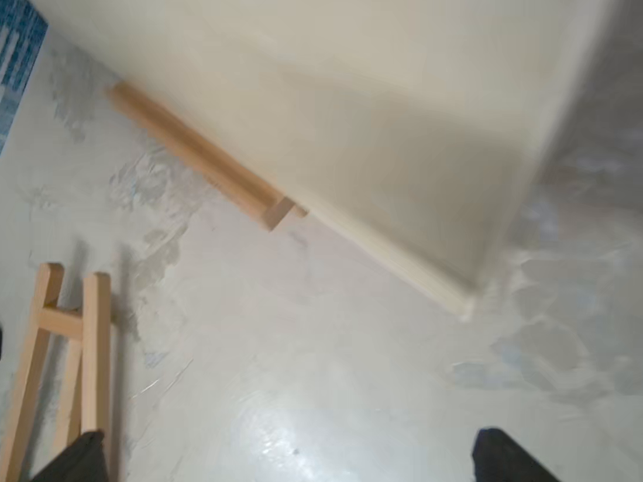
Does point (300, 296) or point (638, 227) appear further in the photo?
point (300, 296)

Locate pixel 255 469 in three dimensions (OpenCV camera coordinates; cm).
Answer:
(-4.7, 14.7, 27.2)

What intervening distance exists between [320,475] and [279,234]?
0.492ft

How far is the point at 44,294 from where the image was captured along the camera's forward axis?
1.124ft

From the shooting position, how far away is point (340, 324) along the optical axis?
26.0cm

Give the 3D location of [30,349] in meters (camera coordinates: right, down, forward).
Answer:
(-0.271, 0.094, 0.345)

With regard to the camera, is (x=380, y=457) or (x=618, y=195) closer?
(x=618, y=195)

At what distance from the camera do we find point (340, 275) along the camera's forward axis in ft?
0.867

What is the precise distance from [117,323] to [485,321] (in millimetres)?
299

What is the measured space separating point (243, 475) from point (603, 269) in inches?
9.79

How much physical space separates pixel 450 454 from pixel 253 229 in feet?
0.605

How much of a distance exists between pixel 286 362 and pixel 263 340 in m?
0.023

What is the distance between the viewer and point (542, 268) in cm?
21.9

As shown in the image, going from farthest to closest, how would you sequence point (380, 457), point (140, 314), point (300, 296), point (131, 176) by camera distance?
point (131, 176), point (140, 314), point (300, 296), point (380, 457)

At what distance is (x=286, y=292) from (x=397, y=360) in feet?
0.279

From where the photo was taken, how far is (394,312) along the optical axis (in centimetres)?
24.7

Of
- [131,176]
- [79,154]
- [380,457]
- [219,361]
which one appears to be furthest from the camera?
[79,154]

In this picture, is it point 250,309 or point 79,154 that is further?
point 79,154

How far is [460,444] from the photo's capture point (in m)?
0.225

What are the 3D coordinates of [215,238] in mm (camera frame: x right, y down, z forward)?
(-87, -2, 311)

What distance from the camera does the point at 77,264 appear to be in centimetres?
37.7

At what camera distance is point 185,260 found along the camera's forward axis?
0.321 m

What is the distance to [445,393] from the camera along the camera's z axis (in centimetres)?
23.1
